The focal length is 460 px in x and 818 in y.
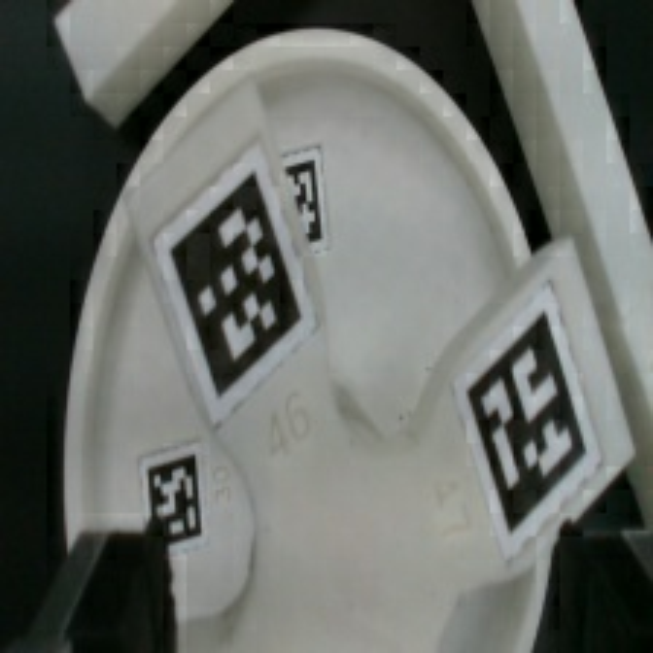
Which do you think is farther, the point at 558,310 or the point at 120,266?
the point at 120,266

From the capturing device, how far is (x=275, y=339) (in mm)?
94

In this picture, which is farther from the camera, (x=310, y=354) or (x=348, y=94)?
(x=348, y=94)

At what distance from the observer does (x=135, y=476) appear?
19.3cm

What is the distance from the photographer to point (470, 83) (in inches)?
8.22

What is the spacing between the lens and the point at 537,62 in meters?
0.182

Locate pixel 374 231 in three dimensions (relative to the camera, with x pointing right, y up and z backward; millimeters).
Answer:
(19, 22, -202)

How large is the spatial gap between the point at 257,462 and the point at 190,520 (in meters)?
0.118

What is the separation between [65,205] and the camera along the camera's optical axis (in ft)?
0.645

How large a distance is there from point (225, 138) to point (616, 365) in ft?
0.611

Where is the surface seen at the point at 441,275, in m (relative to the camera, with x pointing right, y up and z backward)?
(0.049, 0.011, -0.204)

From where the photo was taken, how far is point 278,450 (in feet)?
0.307

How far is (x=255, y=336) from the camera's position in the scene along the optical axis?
9.4cm

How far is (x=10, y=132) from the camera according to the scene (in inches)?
7.66

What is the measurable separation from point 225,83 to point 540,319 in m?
0.134

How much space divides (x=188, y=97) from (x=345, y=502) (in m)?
0.129

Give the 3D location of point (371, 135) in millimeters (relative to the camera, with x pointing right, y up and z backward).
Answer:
(17, 45, -198)

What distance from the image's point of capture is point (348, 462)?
0.094 meters

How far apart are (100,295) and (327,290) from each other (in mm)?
92

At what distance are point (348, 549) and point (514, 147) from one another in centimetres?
15.8
